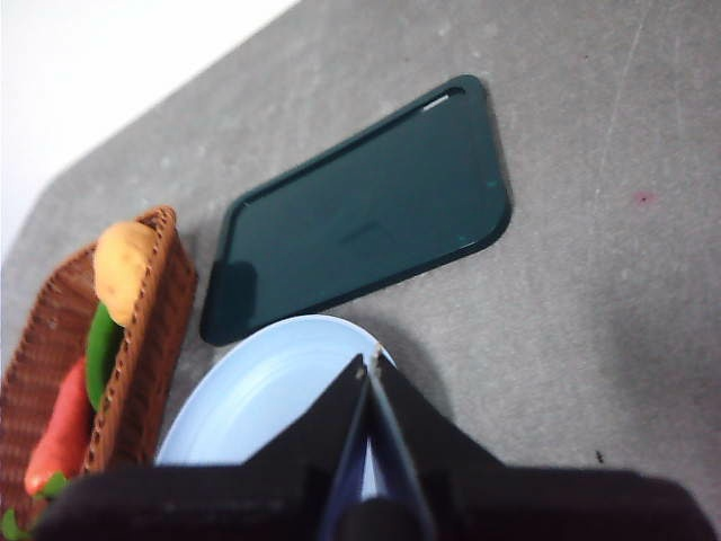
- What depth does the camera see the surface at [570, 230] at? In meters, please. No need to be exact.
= 0.28
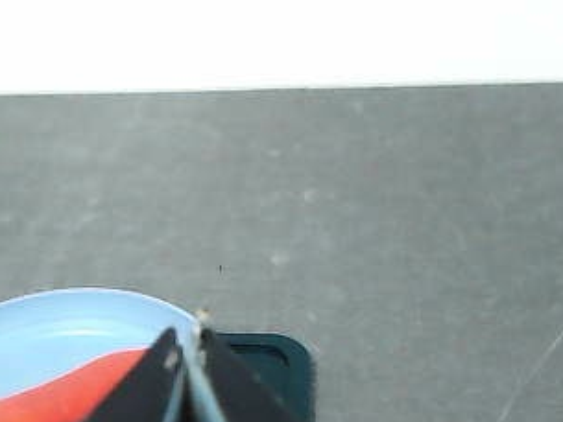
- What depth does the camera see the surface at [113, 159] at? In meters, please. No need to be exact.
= 0.68
